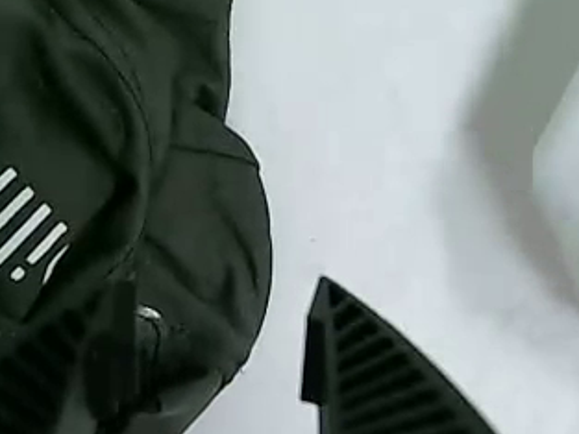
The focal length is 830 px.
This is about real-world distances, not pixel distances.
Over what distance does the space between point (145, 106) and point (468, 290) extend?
98 millimetres

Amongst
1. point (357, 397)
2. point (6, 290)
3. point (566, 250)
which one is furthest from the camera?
point (566, 250)

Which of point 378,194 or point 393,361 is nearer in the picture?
point 393,361

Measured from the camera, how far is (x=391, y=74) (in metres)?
0.226

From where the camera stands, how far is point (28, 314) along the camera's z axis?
0.197 metres

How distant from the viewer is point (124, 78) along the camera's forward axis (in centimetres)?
20.6

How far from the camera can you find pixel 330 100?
0.228 m

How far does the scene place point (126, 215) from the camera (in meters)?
0.203

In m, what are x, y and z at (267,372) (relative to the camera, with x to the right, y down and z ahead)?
(-0.006, 0.043, 0.235)

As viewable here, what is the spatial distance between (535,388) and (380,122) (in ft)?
0.261

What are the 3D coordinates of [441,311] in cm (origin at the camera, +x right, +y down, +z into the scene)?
(4.0, 2.5, 23.0)

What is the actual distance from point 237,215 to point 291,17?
5.6 centimetres

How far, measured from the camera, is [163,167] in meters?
0.213

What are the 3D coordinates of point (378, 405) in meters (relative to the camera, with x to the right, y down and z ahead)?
(0.011, 0.023, 0.104)

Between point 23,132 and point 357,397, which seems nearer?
point 357,397

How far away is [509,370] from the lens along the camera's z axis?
22.9cm

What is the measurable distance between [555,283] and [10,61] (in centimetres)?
14.8

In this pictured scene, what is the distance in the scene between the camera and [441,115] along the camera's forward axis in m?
0.226

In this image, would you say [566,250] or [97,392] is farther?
[566,250]

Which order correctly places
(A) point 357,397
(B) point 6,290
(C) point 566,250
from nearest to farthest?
(A) point 357,397 < (B) point 6,290 < (C) point 566,250

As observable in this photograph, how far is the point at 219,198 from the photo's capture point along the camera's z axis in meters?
0.221

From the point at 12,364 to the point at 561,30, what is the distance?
0.551ft
